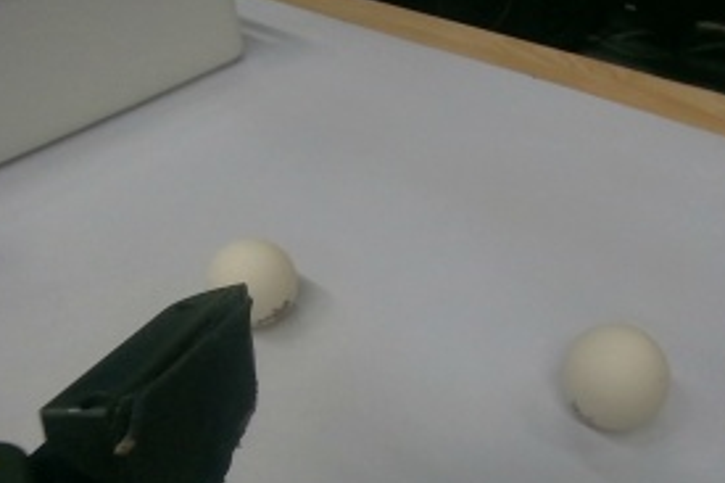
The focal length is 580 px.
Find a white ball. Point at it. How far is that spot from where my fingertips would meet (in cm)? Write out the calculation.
Where the fingertips would meet: at (482, 318), depth ≈ 11.2 cm
White ball: at (612, 370), depth ≈ 20.5 cm
Ahead = object depth - fingertip depth = 20.5 - 11.2 = 9.3 cm
Right of the fingertips ≈ 5.4 cm
Down from the fingertips ≈ 2.4 cm
Straight-line distance = √(ahead² + right² + down²) = √(9.3² + 5.4² + 2.4²) = 11.0 cm
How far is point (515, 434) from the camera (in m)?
0.227
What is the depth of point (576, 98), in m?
0.413
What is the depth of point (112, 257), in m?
0.306
